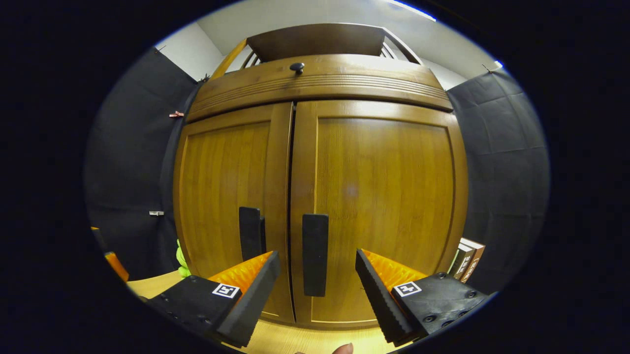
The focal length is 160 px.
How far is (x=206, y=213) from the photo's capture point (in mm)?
240

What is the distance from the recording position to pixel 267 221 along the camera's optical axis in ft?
0.715

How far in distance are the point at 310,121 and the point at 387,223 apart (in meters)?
0.200

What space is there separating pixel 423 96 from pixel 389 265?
299mm

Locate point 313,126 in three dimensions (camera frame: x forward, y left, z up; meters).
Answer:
(0.218, 0.004, 0.091)

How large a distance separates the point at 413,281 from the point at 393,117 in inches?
9.18

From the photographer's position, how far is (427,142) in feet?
0.625

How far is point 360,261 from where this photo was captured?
0.126 m

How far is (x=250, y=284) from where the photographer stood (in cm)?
8.0

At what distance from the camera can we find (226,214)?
0.232 m

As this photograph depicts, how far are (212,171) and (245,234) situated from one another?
5.95 inches

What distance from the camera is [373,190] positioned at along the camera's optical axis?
0.661 feet

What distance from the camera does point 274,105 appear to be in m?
0.233

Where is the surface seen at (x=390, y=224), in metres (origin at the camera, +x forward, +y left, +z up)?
(0.194, -0.103, -0.069)

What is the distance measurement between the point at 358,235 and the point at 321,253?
0.198 ft

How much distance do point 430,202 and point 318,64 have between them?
1.117ft

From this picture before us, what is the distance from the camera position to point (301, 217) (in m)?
0.211

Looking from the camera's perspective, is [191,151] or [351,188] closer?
[351,188]

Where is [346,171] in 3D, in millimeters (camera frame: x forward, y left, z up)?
(209, -41, 15)

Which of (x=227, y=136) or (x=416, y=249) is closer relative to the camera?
(x=416, y=249)

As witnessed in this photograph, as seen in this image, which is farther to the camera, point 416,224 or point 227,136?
point 227,136
